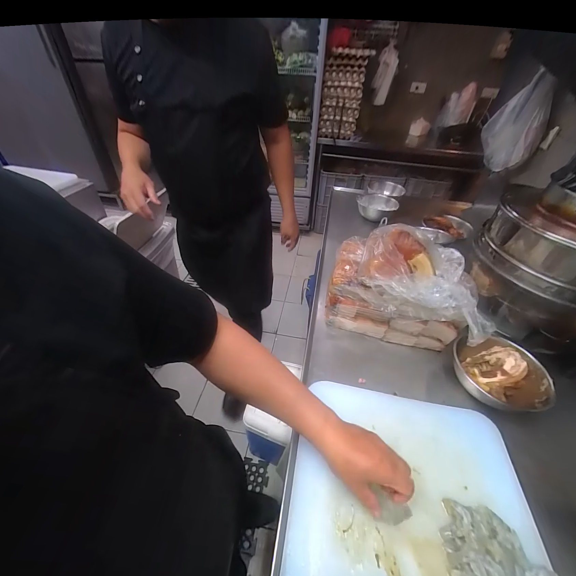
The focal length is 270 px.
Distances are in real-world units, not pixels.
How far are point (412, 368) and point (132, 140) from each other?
110.6cm

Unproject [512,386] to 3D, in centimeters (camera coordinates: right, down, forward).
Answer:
(44.6, 19.5, 52.9)

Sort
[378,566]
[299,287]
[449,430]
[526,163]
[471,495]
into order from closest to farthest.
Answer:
[378,566]
[471,495]
[449,430]
[526,163]
[299,287]

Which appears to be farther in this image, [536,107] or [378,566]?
[536,107]

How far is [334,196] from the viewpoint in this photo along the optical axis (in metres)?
1.177

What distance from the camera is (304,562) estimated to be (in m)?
0.338

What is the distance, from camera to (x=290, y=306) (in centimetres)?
190.9

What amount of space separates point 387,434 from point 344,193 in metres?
1.099

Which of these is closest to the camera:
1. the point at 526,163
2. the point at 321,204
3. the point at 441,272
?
the point at 441,272

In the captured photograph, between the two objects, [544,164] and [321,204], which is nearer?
[544,164]

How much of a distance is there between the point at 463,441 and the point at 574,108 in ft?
3.620

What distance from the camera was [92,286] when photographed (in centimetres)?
18.7

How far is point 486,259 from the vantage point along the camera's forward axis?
0.608m

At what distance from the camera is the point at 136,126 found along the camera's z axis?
0.852m

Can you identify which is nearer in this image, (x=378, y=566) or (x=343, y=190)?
(x=378, y=566)

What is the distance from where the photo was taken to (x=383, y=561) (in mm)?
342

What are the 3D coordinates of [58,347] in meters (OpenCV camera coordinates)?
(-0.144, 0.038, 0.166)

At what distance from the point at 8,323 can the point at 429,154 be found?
2871mm

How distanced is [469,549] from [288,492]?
0.236 m

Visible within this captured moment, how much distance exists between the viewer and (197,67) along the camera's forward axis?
82.3 cm

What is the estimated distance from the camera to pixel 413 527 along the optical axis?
1.202 ft

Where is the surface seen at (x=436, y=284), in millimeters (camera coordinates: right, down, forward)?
(279, -7, 499)

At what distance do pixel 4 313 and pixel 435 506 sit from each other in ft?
1.788
